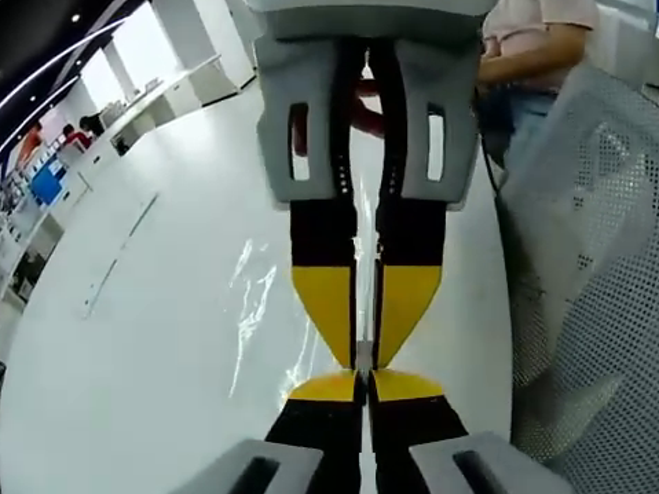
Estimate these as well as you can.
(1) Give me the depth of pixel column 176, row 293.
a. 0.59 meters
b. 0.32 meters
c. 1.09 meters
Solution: b
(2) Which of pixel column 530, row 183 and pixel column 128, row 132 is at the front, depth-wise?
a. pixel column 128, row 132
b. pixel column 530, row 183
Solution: b
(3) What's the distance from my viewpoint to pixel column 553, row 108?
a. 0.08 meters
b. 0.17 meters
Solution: b
